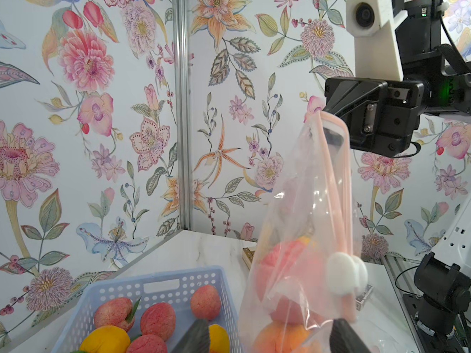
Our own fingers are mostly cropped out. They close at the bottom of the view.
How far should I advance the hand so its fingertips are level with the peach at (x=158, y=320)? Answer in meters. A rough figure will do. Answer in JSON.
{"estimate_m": 0.22}
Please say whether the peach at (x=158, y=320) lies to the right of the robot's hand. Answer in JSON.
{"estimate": false}
